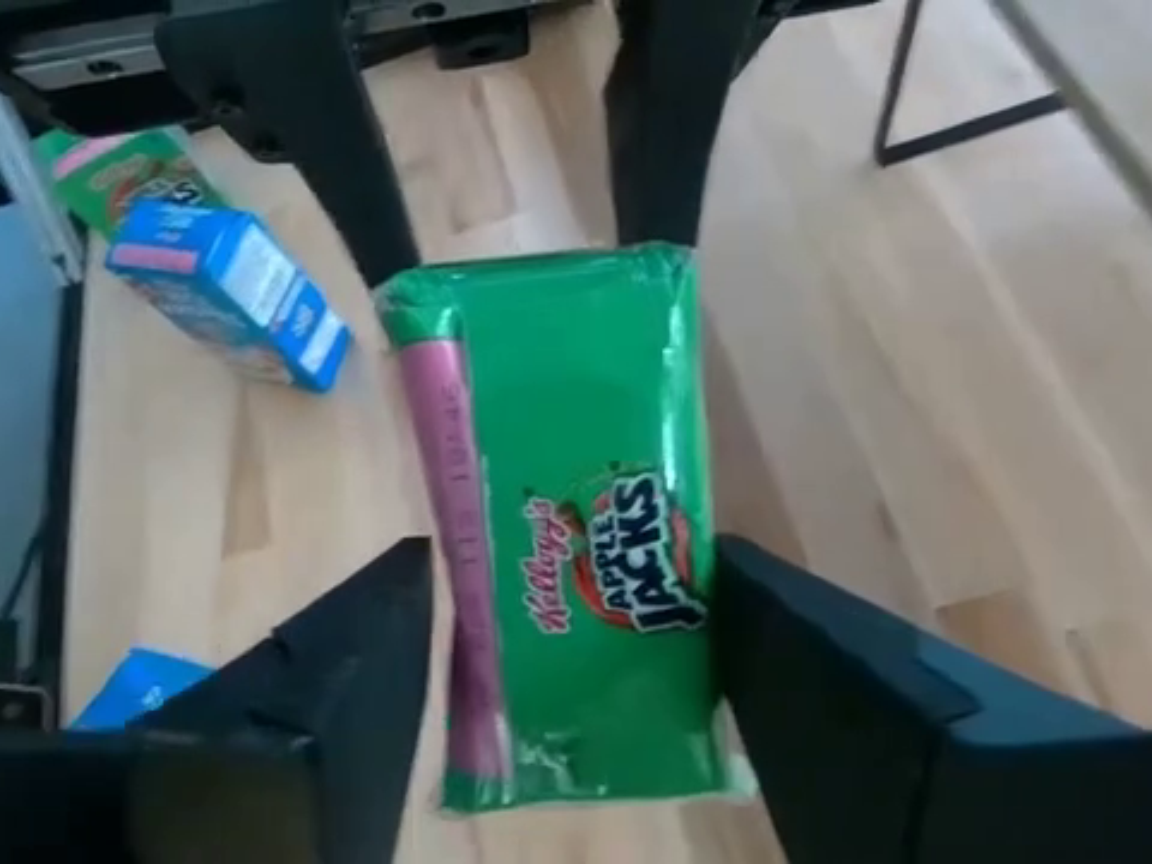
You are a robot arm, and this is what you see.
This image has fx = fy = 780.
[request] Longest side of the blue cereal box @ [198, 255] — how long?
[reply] 13.5cm
